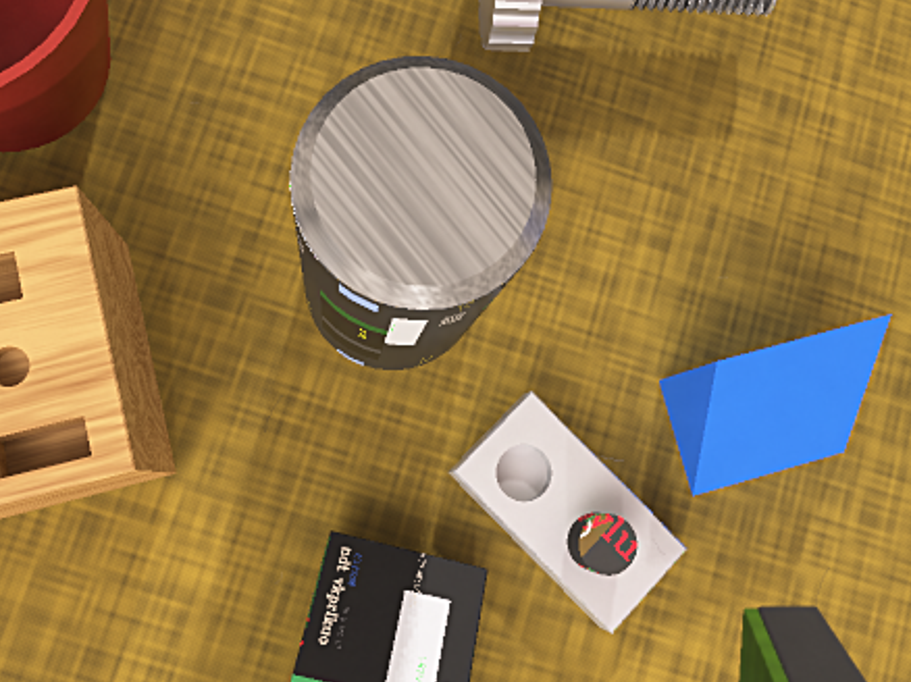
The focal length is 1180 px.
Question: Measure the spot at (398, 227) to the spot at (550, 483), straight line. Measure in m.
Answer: 0.137

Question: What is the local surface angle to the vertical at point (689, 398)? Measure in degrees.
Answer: 0

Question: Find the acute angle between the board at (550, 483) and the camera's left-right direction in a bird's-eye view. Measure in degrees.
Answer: 45

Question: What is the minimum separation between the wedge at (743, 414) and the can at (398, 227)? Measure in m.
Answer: 0.062

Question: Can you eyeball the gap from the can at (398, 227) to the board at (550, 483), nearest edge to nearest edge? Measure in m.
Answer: 0.026

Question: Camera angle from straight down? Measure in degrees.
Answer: 9

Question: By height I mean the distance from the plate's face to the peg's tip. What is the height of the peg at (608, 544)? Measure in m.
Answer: 0.017

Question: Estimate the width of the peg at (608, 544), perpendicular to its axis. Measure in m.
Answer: 0.016

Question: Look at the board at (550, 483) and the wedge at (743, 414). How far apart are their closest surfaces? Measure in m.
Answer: 0.015

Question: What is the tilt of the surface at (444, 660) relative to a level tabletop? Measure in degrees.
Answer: 26

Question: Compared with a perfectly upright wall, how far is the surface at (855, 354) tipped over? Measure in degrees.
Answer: 32

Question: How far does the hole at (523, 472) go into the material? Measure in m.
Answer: 0.008

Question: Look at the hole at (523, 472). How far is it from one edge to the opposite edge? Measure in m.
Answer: 0.016

